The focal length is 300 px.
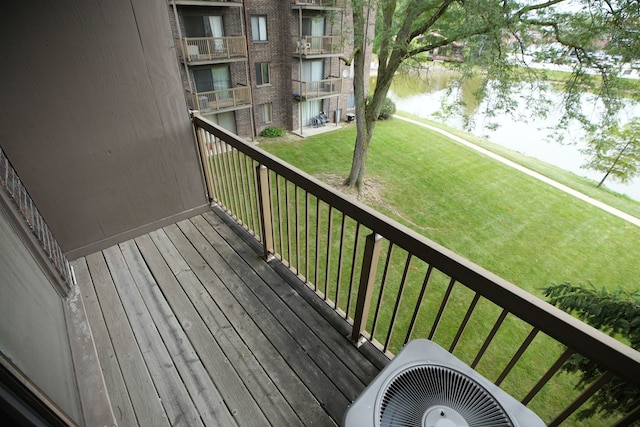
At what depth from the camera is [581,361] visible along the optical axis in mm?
1627

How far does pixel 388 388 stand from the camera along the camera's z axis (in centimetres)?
92

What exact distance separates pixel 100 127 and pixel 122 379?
1.77 metres

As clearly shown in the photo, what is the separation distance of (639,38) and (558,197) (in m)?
5.92

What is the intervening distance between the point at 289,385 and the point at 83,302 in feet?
5.25

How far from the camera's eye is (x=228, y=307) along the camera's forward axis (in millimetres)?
2150

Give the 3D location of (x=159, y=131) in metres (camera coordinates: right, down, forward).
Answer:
(-1.37, -0.70, 2.55)

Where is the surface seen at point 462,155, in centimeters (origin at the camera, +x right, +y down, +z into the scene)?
(544, -222, 1144)

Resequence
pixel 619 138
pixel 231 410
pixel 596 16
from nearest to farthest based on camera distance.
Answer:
pixel 231 410, pixel 596 16, pixel 619 138

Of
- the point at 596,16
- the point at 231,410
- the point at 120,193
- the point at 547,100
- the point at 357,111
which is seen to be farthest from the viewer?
the point at 357,111

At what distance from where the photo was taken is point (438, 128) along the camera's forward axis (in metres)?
14.9

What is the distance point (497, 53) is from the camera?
5.57 meters

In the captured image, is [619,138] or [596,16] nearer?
[596,16]

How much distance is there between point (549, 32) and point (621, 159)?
22.6ft

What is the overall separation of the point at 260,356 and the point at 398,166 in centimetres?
922

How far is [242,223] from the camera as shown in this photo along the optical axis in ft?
9.61

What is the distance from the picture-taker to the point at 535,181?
1010cm

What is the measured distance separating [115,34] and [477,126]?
7.60m

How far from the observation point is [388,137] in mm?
12492

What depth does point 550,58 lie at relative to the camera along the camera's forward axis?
5566mm

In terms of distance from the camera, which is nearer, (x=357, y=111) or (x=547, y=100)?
(x=547, y=100)

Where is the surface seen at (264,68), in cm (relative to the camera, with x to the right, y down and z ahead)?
(-209, -547, 1129)

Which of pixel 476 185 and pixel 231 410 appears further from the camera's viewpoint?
pixel 476 185
